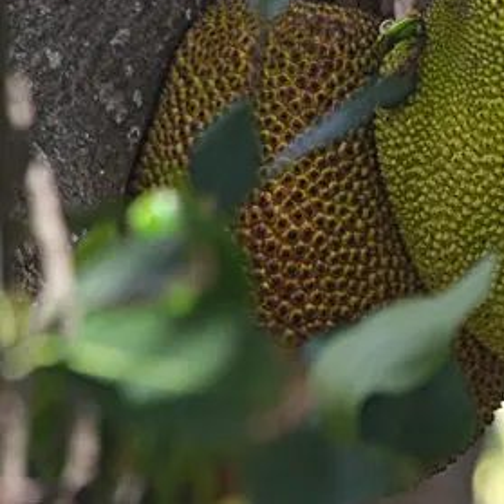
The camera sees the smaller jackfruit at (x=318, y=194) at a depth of 119.6 cm.
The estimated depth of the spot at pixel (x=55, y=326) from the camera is 69.9 cm.
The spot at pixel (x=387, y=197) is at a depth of 122.1 cm.
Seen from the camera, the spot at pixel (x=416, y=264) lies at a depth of 120.0 cm.
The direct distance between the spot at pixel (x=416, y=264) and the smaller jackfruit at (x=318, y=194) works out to 6.8 cm.
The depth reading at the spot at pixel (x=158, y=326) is 67.7 cm.
